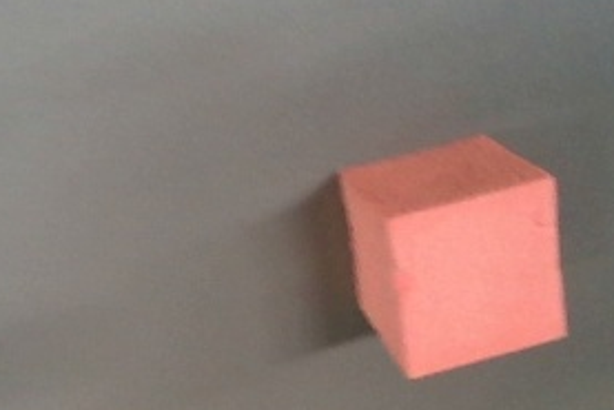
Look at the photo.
need width of the block near (455, 222)
Use mm. No need to be exact.
=> 78 mm
How far does the camera sit from the block near (455, 222)? Use mm. No need to be exact.
=> 284 mm
